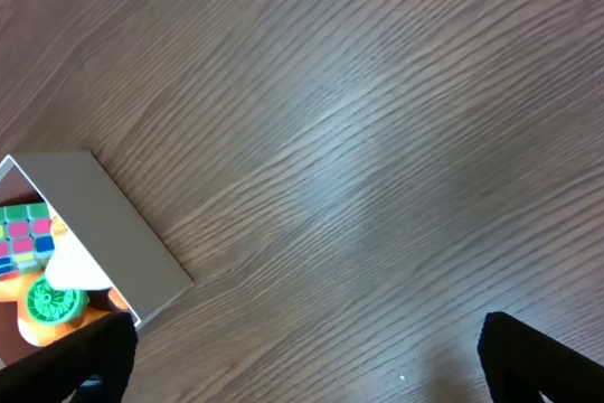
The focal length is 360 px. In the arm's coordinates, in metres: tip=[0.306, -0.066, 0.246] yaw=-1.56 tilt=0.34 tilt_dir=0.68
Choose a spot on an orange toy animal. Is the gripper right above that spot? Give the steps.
Orange toy animal: at (8, 290)
Where the gripper would land: (361, 194)
Error right in the image ≈ -0.363 m
Error up in the image ≈ -0.109 m
Image right, in the arm's axes = (cos(yaw), sin(yaw)) = (cos(-1.56), sin(-1.56)) = (0.011, -1.000)
Image up, in the arm's axes = (-sin(yaw), cos(yaw)) = (1.000, 0.011)
Move = error right × image right + error up × image up = -0.363 × (0.011, -1.000) + (-0.109) × (1.000, 0.011) = (-0.113, 0.362) m
New position = tip + move = (0.306, -0.066) + (-0.113, 0.362) = (0.193, 0.296) m
Distance to move = √((-0.113)² + 0.362²) = 0.379 m
Lined up (within 0.02 m)? 0.379 ≥ 0.02, so no
